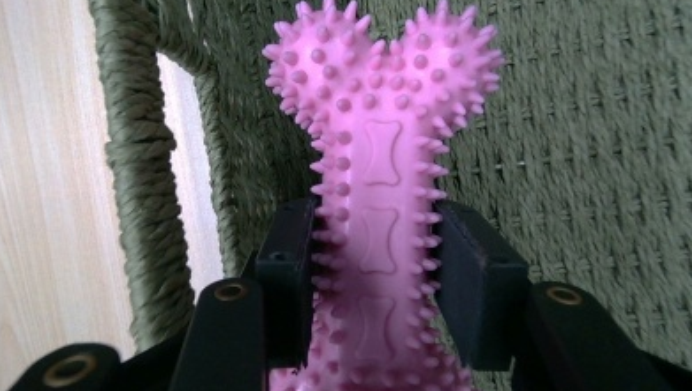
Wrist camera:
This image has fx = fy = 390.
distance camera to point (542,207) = 18.0 cm
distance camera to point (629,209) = 17.6 cm
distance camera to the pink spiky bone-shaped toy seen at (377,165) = 7.4 cm
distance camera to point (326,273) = 7.8 cm
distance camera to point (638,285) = 17.6 cm
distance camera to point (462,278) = 7.2 cm
